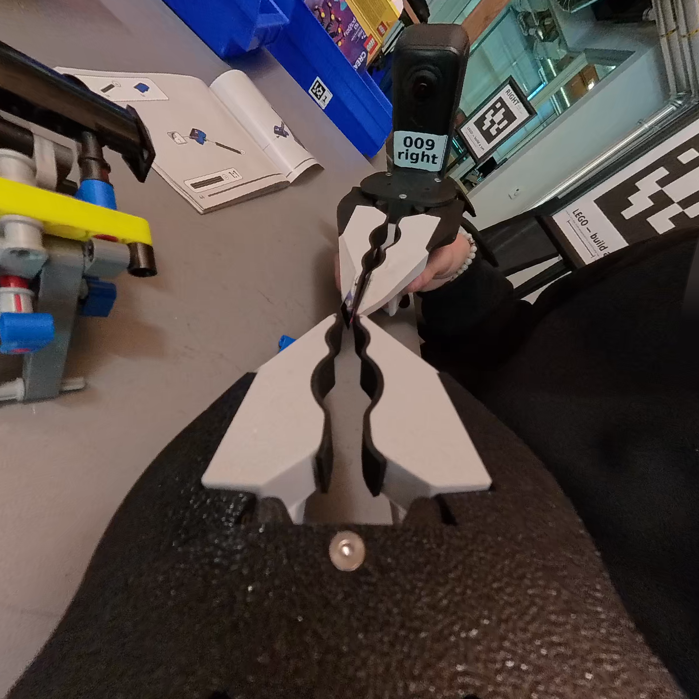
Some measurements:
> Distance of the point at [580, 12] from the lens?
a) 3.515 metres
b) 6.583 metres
a) 3.515 metres
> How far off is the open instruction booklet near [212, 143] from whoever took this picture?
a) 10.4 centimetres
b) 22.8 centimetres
b) 22.8 centimetres
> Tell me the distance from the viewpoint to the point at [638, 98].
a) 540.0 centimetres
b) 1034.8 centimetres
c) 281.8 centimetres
c) 281.8 centimetres
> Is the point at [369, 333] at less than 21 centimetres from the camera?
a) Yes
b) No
a) Yes
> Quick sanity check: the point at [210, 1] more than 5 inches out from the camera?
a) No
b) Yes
b) Yes
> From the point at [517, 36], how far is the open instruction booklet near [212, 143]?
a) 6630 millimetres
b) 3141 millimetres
a) 6630 millimetres
